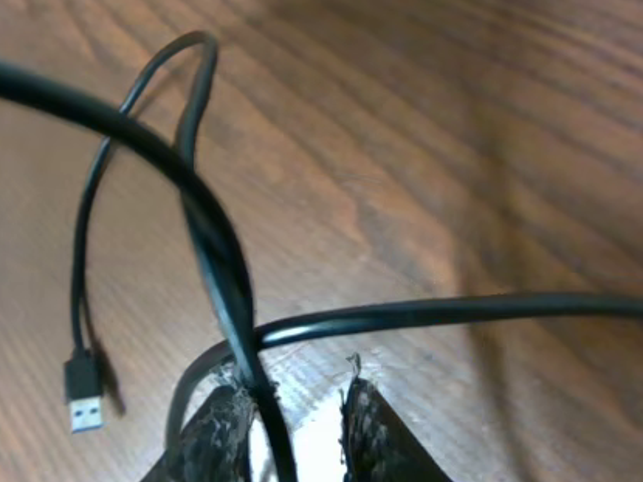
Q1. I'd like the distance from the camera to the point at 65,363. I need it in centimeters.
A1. I'd estimate 20.7 centimeters.

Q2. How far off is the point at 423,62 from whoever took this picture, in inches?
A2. About 7.1 inches from the camera.

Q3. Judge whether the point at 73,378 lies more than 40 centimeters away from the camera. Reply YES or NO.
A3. NO

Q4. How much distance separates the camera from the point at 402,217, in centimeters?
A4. It's 17.3 centimeters away.

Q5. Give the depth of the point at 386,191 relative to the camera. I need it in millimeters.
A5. Roughly 177 millimeters from the viewpoint.

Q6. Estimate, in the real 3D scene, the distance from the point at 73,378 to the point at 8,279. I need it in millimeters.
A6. Just about 78 millimeters.

